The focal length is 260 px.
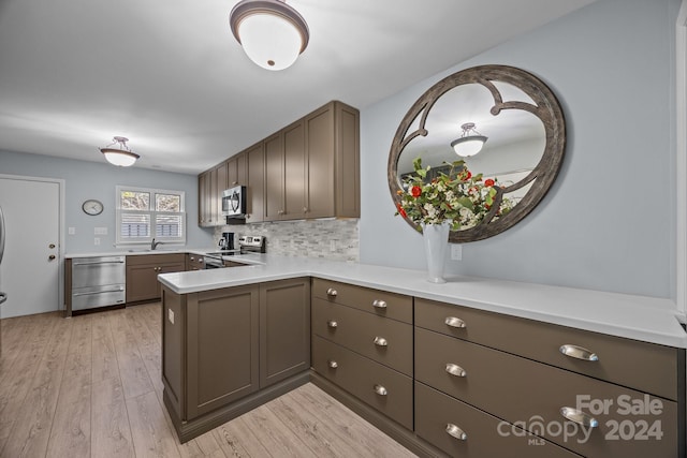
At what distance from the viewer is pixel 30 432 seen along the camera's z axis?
1.62 metres

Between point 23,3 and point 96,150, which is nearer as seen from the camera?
point 23,3

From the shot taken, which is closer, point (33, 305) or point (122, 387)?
point (122, 387)

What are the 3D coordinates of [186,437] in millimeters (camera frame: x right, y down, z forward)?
(-938, 1242, 1565)

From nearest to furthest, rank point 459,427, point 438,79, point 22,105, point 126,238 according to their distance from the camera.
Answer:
point 459,427
point 438,79
point 22,105
point 126,238

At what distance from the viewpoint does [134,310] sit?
13.9 ft

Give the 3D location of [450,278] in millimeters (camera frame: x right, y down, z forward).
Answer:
(738, 341, 1813)

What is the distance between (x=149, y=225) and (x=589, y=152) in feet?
20.6

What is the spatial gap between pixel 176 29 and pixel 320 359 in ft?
8.07

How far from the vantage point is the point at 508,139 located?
1706 millimetres

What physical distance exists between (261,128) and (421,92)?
1897mm

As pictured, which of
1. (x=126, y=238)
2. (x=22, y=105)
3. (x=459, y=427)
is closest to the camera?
(x=459, y=427)

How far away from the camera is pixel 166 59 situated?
6.13ft

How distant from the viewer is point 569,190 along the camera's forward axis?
4.89 ft

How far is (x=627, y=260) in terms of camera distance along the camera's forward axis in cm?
132

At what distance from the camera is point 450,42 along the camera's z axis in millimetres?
1726

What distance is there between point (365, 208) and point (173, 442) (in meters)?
2.20

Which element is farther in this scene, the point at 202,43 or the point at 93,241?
the point at 93,241

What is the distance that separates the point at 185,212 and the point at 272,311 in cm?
458

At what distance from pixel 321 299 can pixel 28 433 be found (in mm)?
1949

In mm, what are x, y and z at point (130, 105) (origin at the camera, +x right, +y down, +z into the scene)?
(-2065, -1196, 2543)

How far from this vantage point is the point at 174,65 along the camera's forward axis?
194 cm

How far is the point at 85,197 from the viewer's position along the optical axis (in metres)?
4.44
